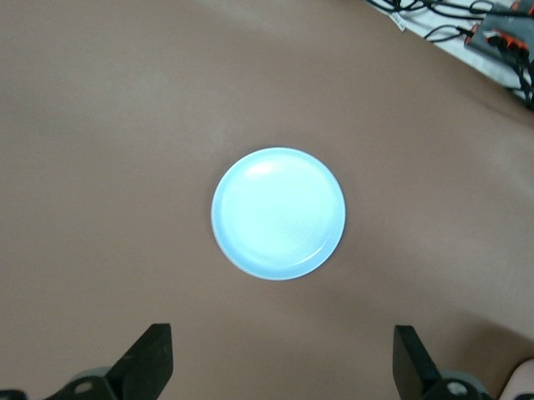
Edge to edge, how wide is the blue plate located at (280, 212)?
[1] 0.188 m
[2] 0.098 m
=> 1
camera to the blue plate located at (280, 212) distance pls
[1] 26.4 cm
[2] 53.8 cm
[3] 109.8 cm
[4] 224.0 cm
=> 2
